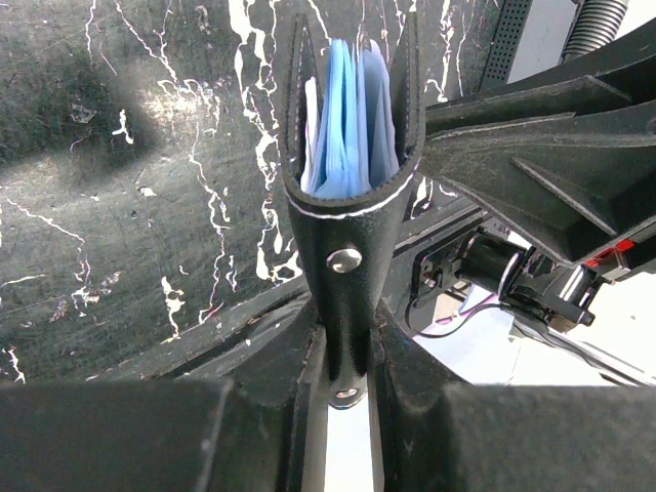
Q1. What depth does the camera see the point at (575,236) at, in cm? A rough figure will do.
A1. 17 cm

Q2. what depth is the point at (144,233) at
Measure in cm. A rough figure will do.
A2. 24 cm

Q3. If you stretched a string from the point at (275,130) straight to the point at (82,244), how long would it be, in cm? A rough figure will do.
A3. 12 cm

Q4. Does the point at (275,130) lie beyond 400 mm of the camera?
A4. no

